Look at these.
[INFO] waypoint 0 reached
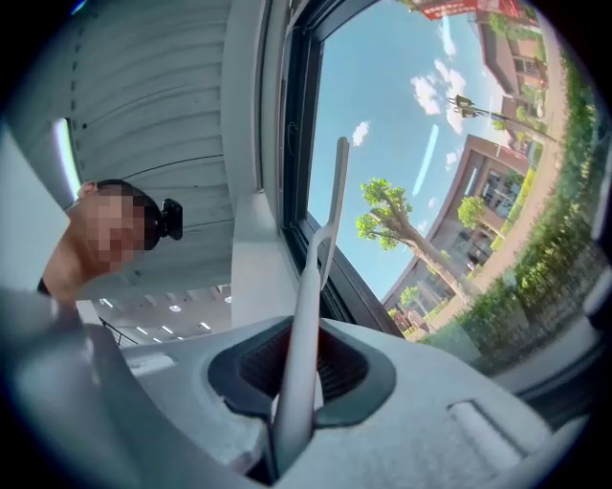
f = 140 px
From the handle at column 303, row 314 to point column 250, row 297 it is 14.6 in.
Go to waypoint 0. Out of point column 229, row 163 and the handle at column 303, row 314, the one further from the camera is point column 229, row 163.
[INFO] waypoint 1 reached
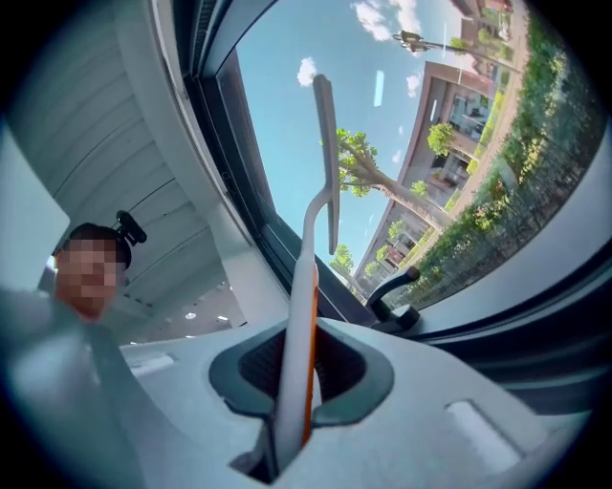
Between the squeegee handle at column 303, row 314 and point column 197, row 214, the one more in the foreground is the squeegee handle at column 303, row 314.
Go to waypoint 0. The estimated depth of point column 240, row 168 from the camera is 41.1 in.
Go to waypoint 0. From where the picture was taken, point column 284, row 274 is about 19.3 in away.
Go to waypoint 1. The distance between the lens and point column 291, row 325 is 3.3 in.
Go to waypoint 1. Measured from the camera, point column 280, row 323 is 3.5 in away.
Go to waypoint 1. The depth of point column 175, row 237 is 52.2 in.
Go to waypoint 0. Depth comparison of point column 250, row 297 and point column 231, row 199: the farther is point column 231, row 199.
